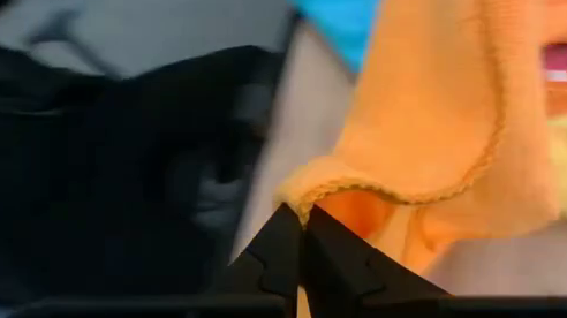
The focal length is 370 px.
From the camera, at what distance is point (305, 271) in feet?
0.297

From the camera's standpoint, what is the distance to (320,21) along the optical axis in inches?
17.72

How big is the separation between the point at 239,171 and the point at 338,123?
0.122 metres

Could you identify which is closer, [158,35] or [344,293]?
[344,293]

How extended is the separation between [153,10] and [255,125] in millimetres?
1395

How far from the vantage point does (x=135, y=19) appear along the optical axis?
1.554 meters

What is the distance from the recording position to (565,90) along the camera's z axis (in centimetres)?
33.8

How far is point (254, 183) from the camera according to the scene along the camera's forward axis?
406mm

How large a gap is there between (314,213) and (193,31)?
146.5 centimetres

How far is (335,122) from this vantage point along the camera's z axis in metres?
0.415

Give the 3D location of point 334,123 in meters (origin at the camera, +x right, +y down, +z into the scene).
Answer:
(0.056, -0.039, 0.415)

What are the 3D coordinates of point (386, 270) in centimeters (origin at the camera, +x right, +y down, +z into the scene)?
(1.8, 2.0, 6.7)

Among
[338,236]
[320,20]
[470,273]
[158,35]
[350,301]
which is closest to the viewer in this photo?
[350,301]

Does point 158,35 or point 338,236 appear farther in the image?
point 158,35

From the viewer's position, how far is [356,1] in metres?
0.447

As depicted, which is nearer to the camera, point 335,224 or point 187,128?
point 335,224

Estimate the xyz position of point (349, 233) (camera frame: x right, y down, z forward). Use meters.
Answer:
(0.015, 0.017, 0.084)

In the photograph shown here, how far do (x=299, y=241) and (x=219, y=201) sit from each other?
0.360m

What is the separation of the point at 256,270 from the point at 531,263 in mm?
337

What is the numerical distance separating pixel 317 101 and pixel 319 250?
0.363 metres

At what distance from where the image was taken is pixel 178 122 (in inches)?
19.23

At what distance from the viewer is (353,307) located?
0.203 ft

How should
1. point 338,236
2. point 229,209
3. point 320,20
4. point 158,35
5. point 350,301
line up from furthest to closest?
point 158,35
point 320,20
point 229,209
point 338,236
point 350,301
